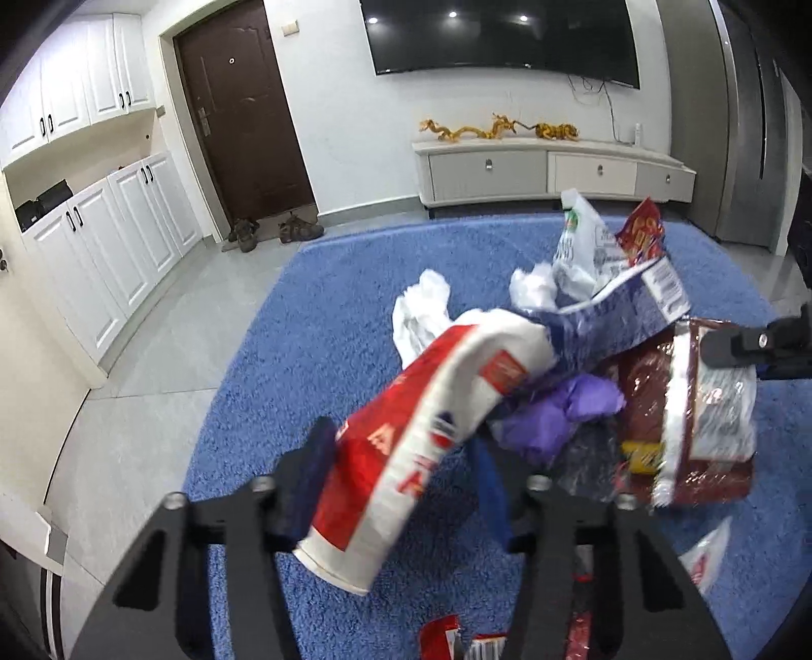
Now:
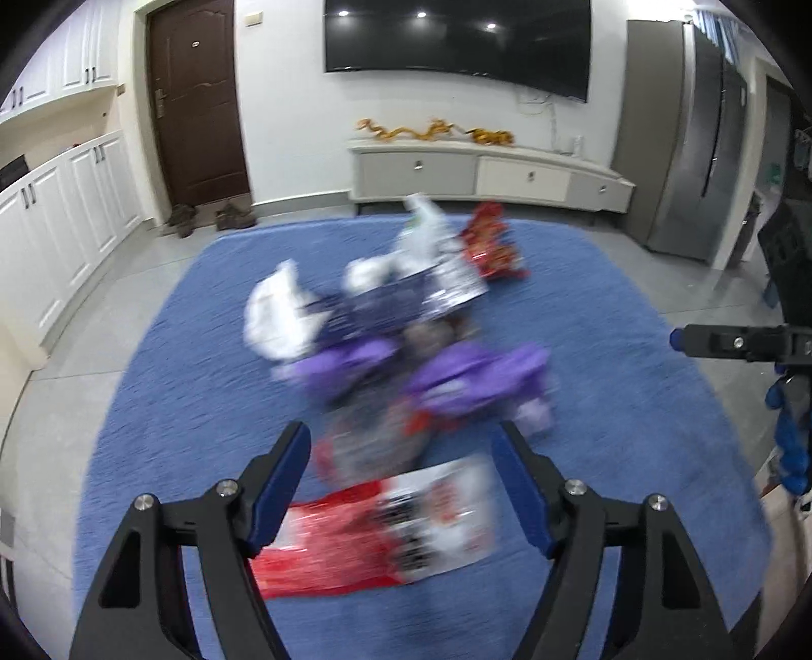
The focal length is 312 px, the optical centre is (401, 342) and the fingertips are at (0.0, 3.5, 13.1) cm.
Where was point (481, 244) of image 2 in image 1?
[639, 249]
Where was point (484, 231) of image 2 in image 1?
[639, 234]
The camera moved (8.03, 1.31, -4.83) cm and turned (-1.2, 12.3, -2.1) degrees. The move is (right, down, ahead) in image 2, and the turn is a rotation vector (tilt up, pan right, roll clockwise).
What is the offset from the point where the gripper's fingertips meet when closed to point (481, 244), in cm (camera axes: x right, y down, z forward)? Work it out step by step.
Same point in image 1: (639, 249)
Lens distortion: too large to triangulate
Estimated depth ≈ 30.9 cm
Right of the camera ≈ 8.5 cm
Down from the camera ≈ -10.3 cm
From the fingertips = (right, down, depth) - fingertips = (8.5, -10.3, 30.9) - (0.0, 3.5, 13.1) = (8.5, -13.8, 17.8) cm
Between the fingers? no
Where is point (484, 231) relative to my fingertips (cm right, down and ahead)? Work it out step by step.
Same point in image 1: (639, 234)
Lens distortion: too large to triangulate
Estimated depth ≈ 31.1 cm
Right of the camera ≈ 8.9 cm
Down from the camera ≈ -11.9 cm
From the fingertips = (right, down, depth) - fingertips = (8.9, -11.9, 31.1) - (0.0, 3.5, 13.1) = (8.9, -15.4, 18.0) cm
Between the fingers? no
